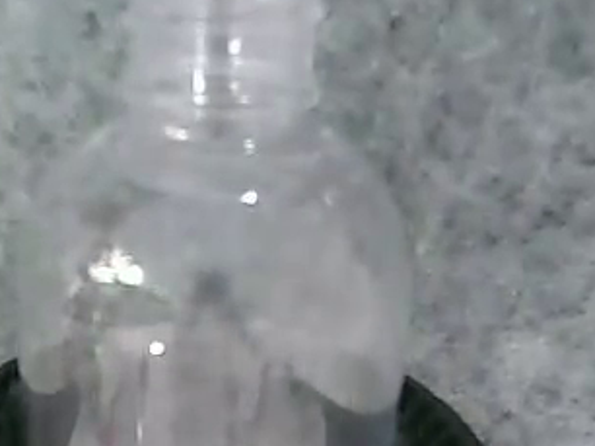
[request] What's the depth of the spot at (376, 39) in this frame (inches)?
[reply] 4.7
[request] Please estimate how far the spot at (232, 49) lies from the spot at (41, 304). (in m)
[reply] 0.041
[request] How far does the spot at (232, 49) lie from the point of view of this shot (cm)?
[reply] 10.7
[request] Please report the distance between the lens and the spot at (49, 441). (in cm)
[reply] 11.0
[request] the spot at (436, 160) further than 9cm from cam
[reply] yes
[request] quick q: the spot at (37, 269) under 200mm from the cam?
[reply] yes
